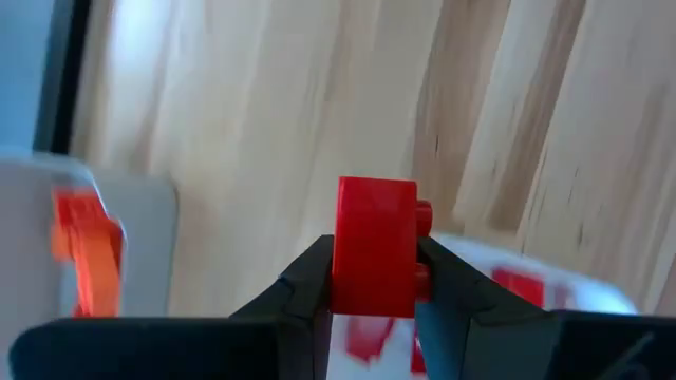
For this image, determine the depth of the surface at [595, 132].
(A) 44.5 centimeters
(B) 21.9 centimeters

B

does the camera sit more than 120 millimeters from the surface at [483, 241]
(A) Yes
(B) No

A

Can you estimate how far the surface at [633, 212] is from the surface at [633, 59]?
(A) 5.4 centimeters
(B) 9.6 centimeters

B

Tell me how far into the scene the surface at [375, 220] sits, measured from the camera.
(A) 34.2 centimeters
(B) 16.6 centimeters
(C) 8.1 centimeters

C

